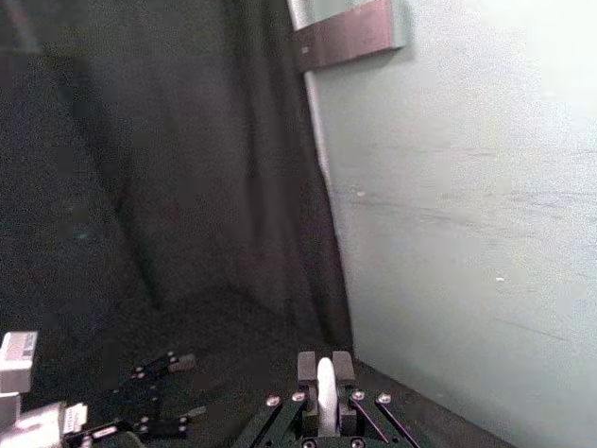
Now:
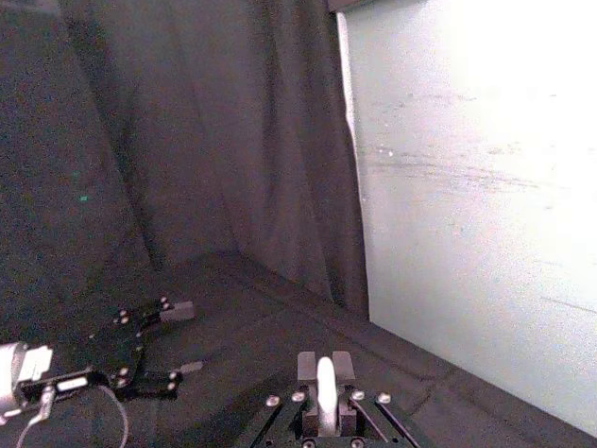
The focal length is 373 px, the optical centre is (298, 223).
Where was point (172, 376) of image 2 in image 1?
[182, 420]
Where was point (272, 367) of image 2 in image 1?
hidden
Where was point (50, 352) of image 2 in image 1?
[85, 407]
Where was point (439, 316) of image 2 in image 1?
[412, 334]
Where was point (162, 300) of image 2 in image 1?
[169, 354]
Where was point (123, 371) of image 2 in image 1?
[144, 419]
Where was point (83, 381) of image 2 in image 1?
[113, 429]
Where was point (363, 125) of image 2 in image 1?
[335, 168]
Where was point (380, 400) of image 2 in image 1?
on the gripper
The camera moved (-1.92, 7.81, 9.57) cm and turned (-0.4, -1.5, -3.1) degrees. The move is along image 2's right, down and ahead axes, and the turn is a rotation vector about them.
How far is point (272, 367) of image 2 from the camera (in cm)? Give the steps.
In image 1: hidden, so can't triangulate
Depth by eye ≈ 48.5 cm
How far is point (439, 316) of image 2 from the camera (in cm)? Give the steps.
In image 1: (412, 334)
Lens distortion: small
With the camera's turn undone = (412, 334) rotated by (0.4, 1.5, 3.1) degrees = (416, 338)
Shift in x = 416 - 439 = -23 px
Pixels from centre = 416 - 298 = 118 px
Depth = (focal length × move right - pixels from centre × move ahead) / shift = (373 × (-1.92) - 118 × 9.57) / (-23) = (-716.16 - 1129.26) / (-23) = -1845.42 / (-23) = 80.2 cm
